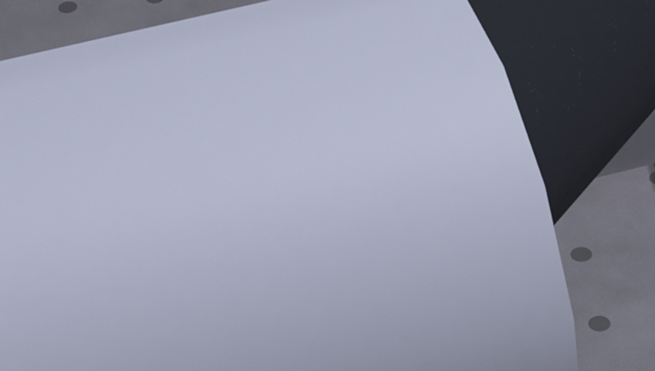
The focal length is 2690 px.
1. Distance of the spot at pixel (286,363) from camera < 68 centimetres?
Yes
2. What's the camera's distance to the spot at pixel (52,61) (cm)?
42.9
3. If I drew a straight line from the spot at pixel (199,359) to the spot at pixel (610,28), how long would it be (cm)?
27.5
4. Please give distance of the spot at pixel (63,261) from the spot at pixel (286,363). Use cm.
3.6
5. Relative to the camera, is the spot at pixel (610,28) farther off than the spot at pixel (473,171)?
Yes
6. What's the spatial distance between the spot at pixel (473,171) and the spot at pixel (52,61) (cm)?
7.2
